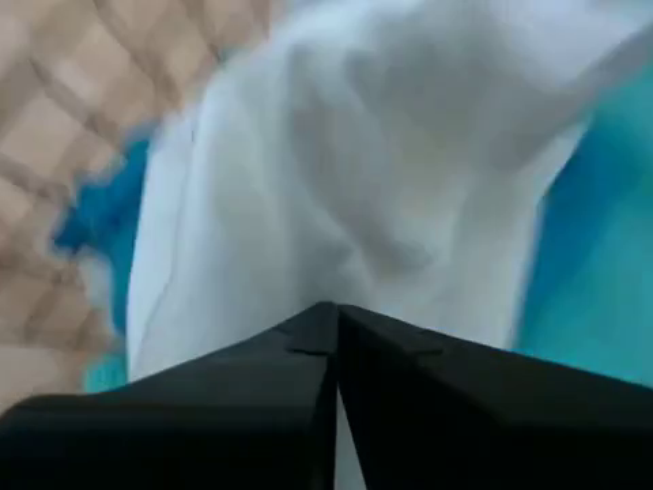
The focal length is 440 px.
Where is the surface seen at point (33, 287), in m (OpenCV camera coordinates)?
(-0.170, 0.025, 0.242)

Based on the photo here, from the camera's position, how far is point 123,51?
27.0 centimetres

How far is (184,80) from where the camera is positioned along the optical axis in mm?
266

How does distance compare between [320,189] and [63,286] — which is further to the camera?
[63,286]

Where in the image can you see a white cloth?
[403,191]

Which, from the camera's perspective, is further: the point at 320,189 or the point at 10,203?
the point at 10,203

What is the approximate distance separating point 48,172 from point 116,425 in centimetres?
27.4

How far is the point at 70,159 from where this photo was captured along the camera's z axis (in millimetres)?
257

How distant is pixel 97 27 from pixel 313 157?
23.9cm

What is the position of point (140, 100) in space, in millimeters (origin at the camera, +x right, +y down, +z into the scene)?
(-115, -90, 264)

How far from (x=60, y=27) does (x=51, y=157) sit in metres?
0.090

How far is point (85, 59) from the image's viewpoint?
26.9cm

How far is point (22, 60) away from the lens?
266 mm

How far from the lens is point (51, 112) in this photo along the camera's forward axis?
0.259m

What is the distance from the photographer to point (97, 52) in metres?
0.270

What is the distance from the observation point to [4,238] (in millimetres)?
249

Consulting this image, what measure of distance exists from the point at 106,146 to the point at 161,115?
0.125 feet

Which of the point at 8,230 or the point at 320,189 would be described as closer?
the point at 320,189
